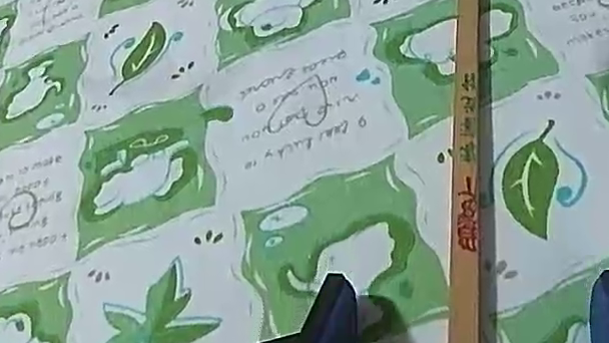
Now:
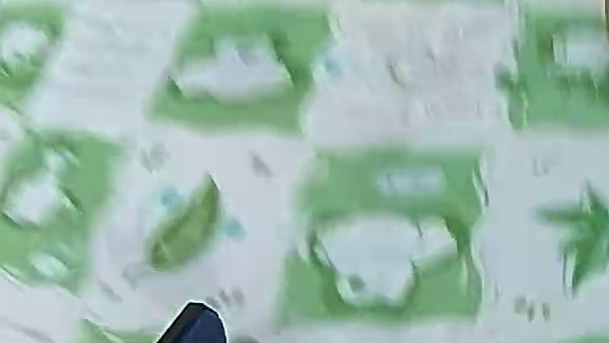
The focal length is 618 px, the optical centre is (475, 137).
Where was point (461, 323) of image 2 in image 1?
[344, 27]
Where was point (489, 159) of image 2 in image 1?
out of view
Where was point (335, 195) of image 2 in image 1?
[240, 3]
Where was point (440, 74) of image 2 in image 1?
out of view
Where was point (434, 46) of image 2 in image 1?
out of view
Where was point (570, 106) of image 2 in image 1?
out of view
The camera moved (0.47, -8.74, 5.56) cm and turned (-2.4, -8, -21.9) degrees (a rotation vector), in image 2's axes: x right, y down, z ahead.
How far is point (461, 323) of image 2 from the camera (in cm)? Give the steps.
Match in image 1: (344, 27)
Lens distortion: too large to triangulate
Depth ≈ 12.7 cm
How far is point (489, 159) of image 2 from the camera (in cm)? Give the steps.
Match in image 1: out of view, so can't triangulate
Depth ≈ 15.0 cm
